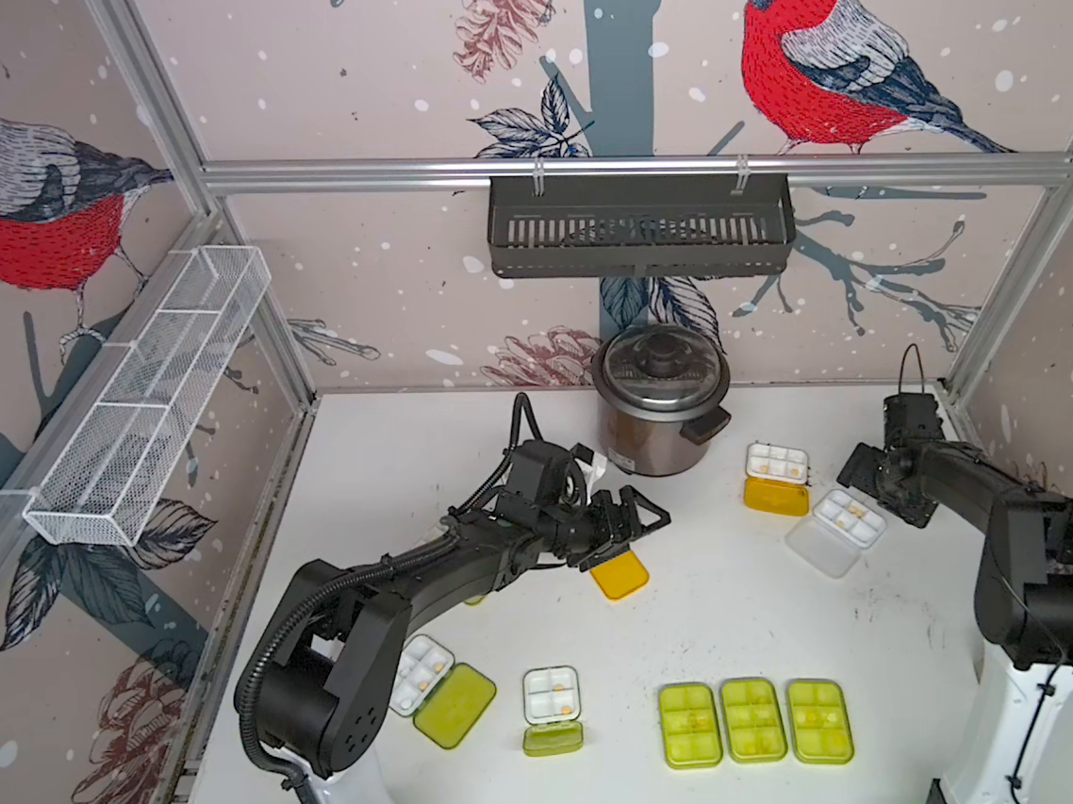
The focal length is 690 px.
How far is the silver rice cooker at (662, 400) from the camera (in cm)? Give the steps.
Edges: (662, 323), (662, 477)
True size ≈ 24.9 cm
Apparent size = 477 − 323 = 154 px
Depth = focal length × true size ÷ apparent size = 690 × 24.9 ÷ 154 = 111.6 cm
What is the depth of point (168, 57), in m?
0.850
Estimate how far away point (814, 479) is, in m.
1.107
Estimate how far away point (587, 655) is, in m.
0.920
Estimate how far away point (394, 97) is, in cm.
90.5
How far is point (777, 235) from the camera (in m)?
0.941
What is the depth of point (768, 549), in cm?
102.7
